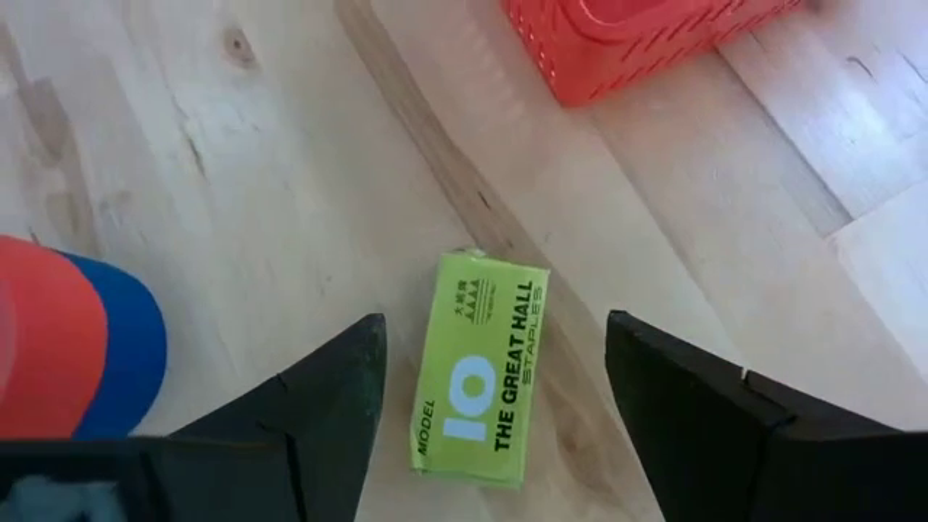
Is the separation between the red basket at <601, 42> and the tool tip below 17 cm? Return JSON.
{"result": true}
